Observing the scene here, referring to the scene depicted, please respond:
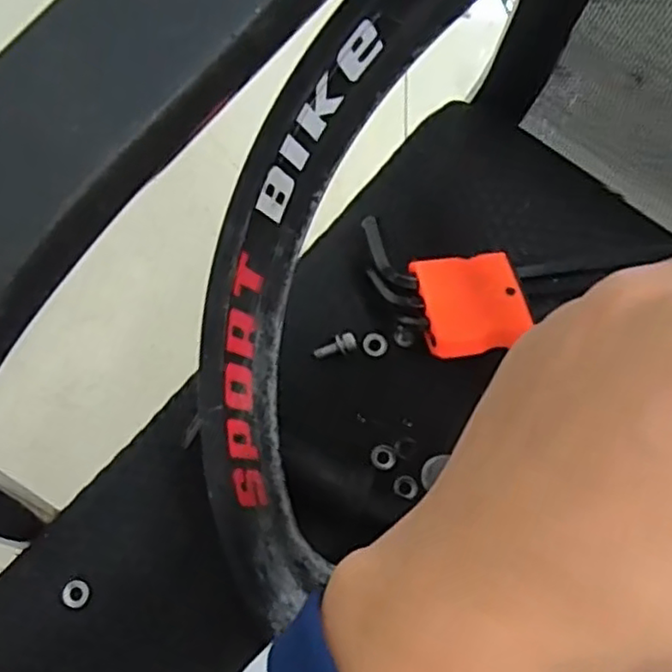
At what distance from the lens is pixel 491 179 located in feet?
1.311

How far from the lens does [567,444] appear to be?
14.6 cm

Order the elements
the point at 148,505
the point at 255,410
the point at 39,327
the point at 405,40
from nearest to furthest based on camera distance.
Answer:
the point at 405,40 → the point at 255,410 → the point at 148,505 → the point at 39,327

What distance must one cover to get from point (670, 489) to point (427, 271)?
0.703 ft

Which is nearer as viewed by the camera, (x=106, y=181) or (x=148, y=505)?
(x=106, y=181)

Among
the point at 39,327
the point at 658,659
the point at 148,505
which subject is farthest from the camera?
the point at 39,327

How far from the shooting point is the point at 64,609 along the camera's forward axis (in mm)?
296

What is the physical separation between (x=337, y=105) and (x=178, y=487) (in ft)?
0.623

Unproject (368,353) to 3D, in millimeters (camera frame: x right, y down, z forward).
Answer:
(15, 9, 348)

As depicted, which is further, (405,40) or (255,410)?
(255,410)

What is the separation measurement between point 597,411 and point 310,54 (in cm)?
16.0

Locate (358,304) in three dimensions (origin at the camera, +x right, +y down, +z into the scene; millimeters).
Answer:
(11, -16, 358)

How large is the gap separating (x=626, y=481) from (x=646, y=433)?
0.034ft

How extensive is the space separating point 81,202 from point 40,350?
76.6cm

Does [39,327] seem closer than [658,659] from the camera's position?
No

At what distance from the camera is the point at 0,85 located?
0.501ft

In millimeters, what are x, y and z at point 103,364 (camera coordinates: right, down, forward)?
(-331, 41, 927)

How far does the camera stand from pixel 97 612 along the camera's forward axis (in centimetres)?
30.0

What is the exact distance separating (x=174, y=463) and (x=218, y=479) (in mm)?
56

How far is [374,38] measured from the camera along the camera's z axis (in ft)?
0.780

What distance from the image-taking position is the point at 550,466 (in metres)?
0.146

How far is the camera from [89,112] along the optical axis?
0.497 ft

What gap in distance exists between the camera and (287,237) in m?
0.264
